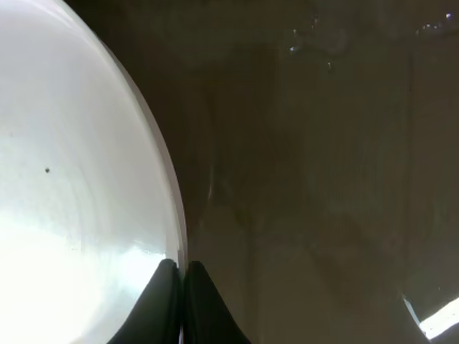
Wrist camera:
* **the tray near (45, 174) distance along gripper axis:** 5.8 cm
* **claw alignment to the tray near (45, 174):** 5.8 cm to the left; 0.1 cm up
